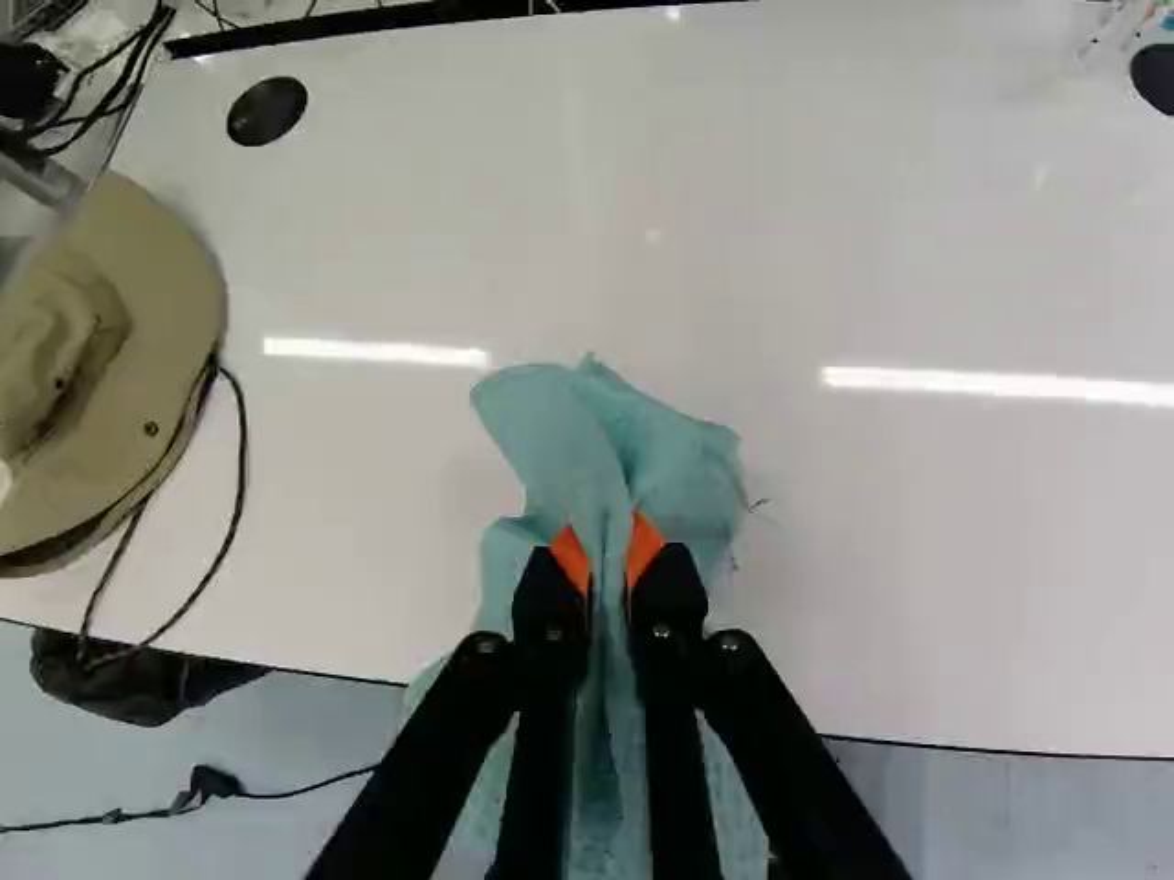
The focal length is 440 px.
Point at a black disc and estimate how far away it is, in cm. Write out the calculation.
Position in the image: (270, 109)
Opposite edges: (236, 142), (297, 81)
Size in the image = √((297 - 236)² + (142 - 81)²) = 86 px
Real size ≈ 8.7 cm
Depth = focal length · real size / size in the image = 440 · 8.7 / 86 = 44.5 cm
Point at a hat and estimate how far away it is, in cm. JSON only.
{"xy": [112, 319], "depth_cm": 34.1}
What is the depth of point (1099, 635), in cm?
24.5
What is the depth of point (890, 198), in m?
0.330
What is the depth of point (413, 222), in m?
0.374
